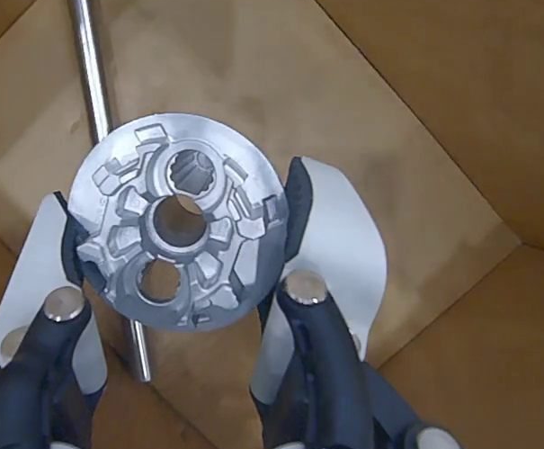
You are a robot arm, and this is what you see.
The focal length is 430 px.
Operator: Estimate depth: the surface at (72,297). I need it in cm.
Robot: Maybe 8.7 centimeters.
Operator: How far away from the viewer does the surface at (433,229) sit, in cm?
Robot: Close to 26.9 centimeters.
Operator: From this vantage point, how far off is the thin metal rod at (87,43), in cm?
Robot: Looks like 20.3 centimeters.
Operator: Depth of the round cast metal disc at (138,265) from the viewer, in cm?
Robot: 11.1 centimeters or so.
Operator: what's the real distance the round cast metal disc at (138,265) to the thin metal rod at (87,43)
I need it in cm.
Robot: I get 14.9 centimeters.
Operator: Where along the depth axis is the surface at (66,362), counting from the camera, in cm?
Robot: Maybe 8.1 centimeters.
